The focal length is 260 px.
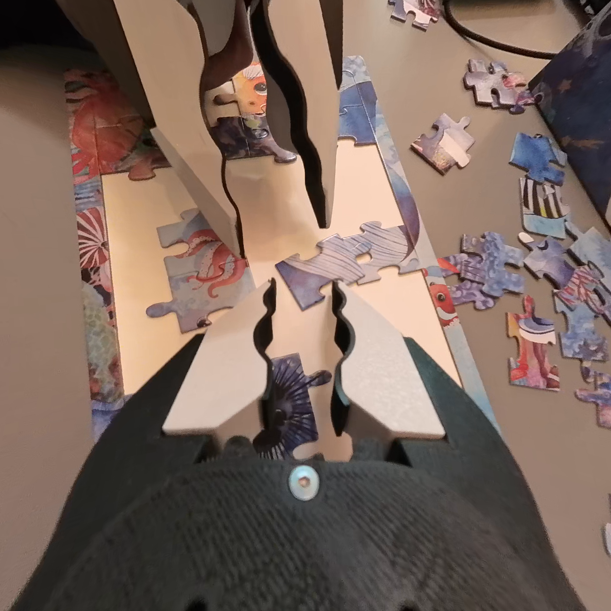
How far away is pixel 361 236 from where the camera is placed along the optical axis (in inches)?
6.83

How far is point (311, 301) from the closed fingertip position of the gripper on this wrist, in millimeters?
14

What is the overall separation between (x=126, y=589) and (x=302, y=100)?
15.8 cm

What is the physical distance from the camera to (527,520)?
0.158 ft

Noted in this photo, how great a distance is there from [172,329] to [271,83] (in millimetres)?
142

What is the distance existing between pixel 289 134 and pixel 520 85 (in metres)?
0.235

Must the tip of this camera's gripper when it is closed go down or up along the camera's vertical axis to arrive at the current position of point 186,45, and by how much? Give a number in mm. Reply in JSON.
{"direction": "up", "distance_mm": 80}

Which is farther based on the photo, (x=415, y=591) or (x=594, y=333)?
(x=594, y=333)

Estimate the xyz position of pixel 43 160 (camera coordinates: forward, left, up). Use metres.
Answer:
(0.157, 0.161, 0.089)

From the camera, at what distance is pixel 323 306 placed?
15.9 cm

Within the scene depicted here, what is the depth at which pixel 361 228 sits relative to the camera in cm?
17.5

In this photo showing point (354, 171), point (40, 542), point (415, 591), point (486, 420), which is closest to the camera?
point (415, 591)

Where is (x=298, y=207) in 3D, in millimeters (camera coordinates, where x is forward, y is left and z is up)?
(172, 5, 66)

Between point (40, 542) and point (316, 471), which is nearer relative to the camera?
point (316, 471)

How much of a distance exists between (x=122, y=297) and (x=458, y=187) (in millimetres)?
240

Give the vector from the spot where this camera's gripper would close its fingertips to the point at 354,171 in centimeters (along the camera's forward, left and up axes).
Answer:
(3.2, -3.5, 8.3)

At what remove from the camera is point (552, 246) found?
0.189 meters

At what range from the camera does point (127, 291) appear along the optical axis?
147mm

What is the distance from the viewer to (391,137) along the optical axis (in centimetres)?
19.6

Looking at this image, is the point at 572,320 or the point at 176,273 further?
the point at 572,320

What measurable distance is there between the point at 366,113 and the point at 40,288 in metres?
0.244

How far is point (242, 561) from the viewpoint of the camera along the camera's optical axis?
1.60 inches

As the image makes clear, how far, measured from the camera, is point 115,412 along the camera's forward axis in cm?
13.2

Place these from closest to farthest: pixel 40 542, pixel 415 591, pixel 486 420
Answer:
pixel 415 591 → pixel 486 420 → pixel 40 542

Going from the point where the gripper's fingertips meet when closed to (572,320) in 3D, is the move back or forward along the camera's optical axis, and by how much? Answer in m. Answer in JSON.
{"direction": "forward", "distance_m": 0.026}

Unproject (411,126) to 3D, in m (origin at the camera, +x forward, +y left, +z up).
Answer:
(0.202, -0.083, 0.141)

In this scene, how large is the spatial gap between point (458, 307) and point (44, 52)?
0.330 metres
